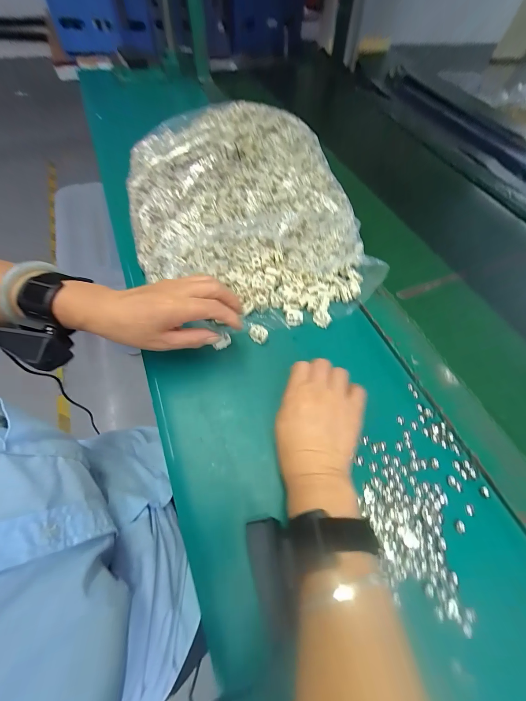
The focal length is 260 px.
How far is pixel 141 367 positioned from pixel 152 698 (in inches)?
39.23

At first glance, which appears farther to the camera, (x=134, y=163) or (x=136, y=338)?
(x=134, y=163)

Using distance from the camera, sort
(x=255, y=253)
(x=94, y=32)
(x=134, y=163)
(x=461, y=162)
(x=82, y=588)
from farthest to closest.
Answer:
1. (x=94, y=32)
2. (x=461, y=162)
3. (x=134, y=163)
4. (x=255, y=253)
5. (x=82, y=588)

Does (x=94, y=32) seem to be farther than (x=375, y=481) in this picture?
Yes

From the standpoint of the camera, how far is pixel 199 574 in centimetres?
23.4

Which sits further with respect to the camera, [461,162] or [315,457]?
[461,162]

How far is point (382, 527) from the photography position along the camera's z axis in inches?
9.81

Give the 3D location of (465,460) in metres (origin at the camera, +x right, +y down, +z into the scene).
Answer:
(0.224, 0.122, 0.291)

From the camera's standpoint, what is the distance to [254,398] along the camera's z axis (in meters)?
0.32

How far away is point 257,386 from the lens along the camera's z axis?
1.058 ft

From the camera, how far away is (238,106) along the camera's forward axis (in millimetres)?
444

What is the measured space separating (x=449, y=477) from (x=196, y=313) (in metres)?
0.31

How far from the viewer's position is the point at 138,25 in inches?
27.90

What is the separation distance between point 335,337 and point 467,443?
190mm

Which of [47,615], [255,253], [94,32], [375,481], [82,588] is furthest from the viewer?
[94,32]

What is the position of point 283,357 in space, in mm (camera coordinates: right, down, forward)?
(26, 9, 344)

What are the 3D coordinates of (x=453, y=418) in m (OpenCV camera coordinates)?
(0.222, 0.080, 0.306)

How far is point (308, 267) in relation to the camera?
38.0 cm

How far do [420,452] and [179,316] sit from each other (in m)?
0.30

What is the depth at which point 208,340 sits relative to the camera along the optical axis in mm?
278

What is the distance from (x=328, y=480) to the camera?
216mm

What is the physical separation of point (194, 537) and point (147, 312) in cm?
21.5

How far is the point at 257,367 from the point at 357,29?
113.5 centimetres
